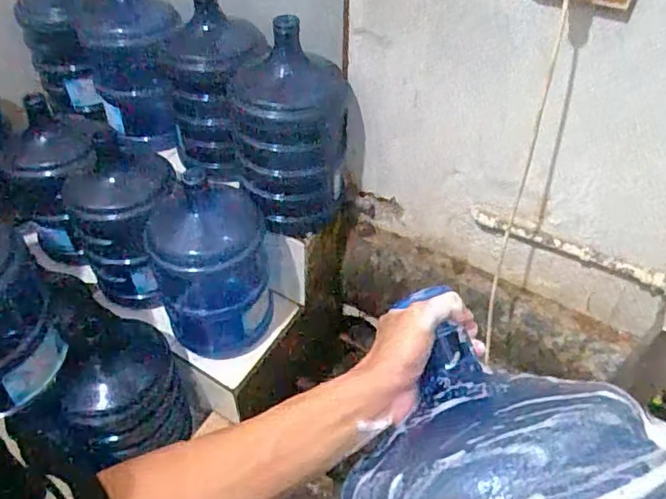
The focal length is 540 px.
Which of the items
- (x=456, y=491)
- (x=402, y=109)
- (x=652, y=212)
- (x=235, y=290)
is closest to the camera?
(x=456, y=491)

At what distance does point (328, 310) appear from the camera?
1.639 m

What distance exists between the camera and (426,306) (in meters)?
0.461

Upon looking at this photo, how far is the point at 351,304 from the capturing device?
161.9 centimetres

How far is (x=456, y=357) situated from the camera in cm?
46.6

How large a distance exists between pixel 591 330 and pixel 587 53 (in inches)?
24.39

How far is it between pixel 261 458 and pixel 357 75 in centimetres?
101.8

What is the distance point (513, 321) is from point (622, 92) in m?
0.587

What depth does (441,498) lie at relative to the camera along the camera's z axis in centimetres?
36.2

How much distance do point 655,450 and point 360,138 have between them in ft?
3.553

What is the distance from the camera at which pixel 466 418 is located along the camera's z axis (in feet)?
1.341

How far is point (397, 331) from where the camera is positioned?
1.512 feet

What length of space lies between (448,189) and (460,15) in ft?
1.320

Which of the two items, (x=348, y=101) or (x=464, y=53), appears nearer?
(x=464, y=53)

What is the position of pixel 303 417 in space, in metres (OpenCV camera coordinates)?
(-0.023, 0.125, 0.427)

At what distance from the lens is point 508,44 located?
96.3 centimetres

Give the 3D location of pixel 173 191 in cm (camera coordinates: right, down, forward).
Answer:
(-37.8, -14.1, 126.6)

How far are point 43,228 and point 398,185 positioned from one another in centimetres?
95.8

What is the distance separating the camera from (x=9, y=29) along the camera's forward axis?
125.9cm

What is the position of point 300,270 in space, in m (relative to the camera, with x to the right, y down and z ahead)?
(-0.085, 0.051, 1.417)

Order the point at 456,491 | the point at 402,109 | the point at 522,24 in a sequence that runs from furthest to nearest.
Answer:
the point at 402,109 > the point at 522,24 > the point at 456,491

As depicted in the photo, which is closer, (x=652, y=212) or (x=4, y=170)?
(x=652, y=212)

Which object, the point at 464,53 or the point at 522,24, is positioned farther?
the point at 464,53
